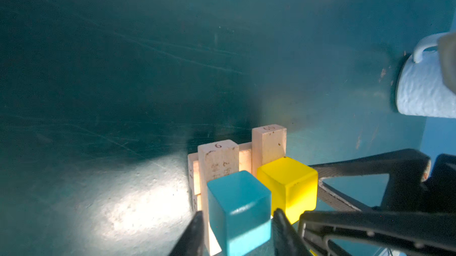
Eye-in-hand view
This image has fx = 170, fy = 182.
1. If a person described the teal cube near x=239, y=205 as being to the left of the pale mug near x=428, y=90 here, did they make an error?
No.
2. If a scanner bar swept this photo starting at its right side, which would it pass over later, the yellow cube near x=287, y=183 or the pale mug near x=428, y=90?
The yellow cube.
